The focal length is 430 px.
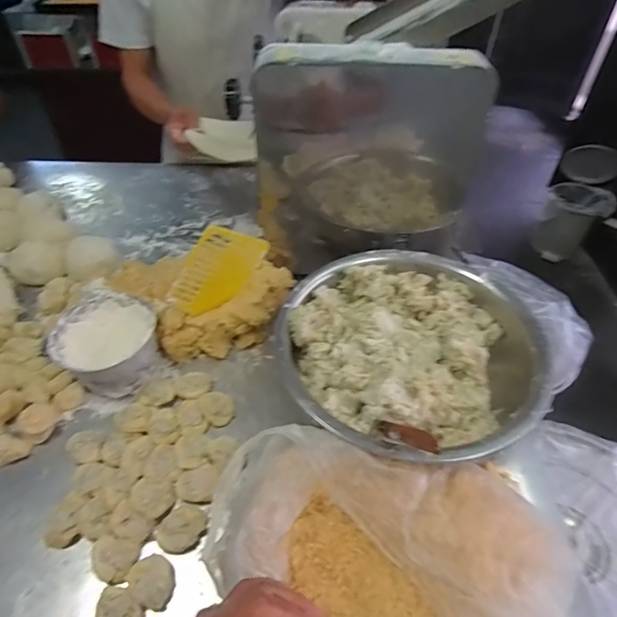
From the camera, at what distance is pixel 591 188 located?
2124 millimetres

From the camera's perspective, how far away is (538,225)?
2334 millimetres

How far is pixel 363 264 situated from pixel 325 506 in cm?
39.9

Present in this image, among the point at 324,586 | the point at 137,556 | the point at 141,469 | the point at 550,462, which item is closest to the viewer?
the point at 324,586

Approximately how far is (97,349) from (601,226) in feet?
7.70

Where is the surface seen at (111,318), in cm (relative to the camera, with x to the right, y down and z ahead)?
(-33.0, 1.7, 71.4)

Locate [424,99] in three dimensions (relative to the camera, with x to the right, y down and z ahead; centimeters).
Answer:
(41.3, -74.8, 152.7)

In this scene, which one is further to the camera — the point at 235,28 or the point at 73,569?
the point at 235,28

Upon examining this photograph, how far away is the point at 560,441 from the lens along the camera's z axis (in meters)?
0.98

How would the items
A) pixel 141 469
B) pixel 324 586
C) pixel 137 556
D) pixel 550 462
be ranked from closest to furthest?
pixel 324 586 < pixel 137 556 < pixel 141 469 < pixel 550 462

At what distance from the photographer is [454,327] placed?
65.0 cm

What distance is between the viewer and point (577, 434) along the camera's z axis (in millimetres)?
996

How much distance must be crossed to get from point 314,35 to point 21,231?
0.78 m

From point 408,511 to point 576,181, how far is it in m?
2.27

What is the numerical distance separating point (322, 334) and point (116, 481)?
1.140 feet

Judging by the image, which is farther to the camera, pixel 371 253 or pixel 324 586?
pixel 371 253

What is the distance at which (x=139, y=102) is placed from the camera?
1126 millimetres

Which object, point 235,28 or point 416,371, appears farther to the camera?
point 235,28

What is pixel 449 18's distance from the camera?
64.4cm

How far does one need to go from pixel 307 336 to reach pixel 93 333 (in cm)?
35.8

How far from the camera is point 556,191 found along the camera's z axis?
2247 mm

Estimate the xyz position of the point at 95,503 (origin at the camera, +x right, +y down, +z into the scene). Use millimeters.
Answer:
(-276, 253, 553)

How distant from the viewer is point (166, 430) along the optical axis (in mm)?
633
